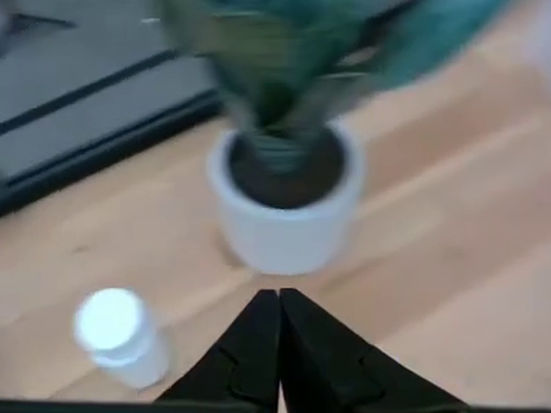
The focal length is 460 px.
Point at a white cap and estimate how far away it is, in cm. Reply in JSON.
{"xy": [114, 329], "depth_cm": 23.5}
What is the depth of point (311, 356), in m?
0.072
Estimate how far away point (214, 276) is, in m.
0.331
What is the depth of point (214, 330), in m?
0.319
